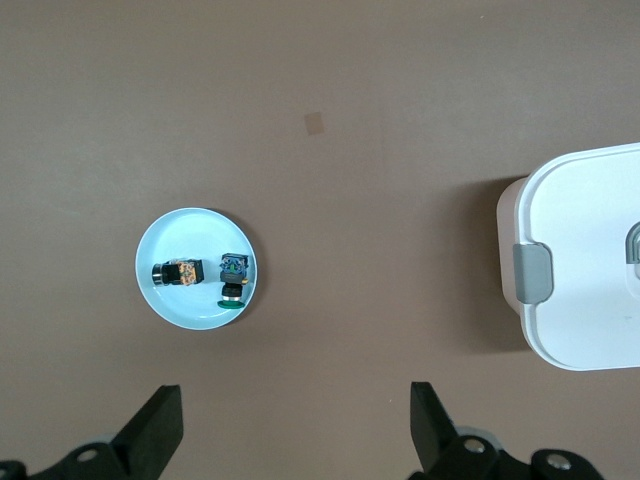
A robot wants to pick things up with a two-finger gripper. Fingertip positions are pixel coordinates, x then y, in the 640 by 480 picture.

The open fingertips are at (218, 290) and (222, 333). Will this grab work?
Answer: Yes

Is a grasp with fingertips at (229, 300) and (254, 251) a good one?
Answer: No

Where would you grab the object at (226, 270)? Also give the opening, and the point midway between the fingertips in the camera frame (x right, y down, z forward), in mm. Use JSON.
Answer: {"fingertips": [[214, 270], [269, 282]], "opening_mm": 85, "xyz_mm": [-122, 48, 578]}

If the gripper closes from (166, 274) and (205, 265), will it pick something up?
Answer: No

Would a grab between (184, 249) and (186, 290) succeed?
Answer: Yes

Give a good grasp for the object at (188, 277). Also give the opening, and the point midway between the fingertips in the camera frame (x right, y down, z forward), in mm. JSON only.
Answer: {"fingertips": [[179, 252], [182, 288]], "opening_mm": 55, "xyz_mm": [-214, 40, 584]}

